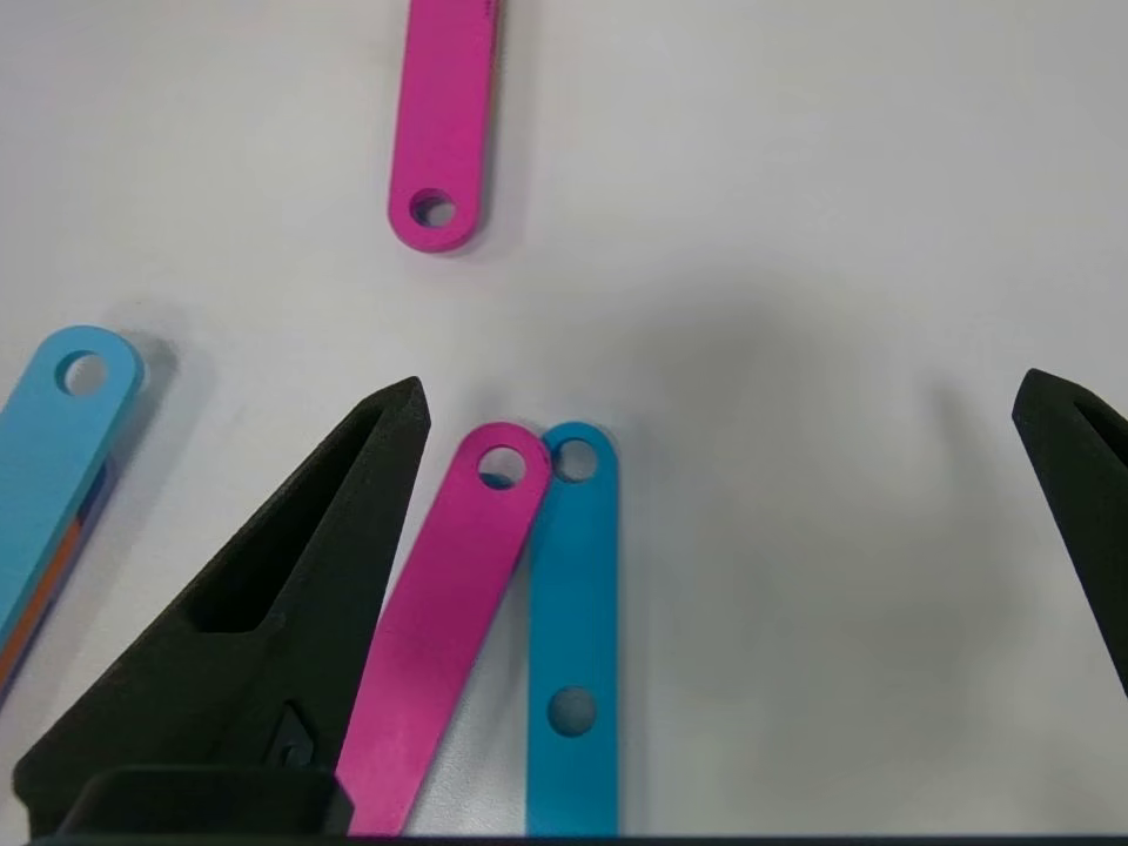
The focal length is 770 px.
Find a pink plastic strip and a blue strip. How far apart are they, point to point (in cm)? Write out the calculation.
Pink plastic strip: pixel (451, 127), depth ≈ 17.5 cm
Blue strip: pixel (577, 538), depth ≈ 16.1 cm
Difference across the image ≈ 9.7 cm
Depth difference = 17.5 - 16.1 = 1.4 cm
Distance = √(difference across the image² + depth difference²) = √(9.7² + 1.4²) = 9.8 cm
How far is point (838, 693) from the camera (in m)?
0.166
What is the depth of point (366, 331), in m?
0.173
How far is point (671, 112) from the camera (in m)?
0.197
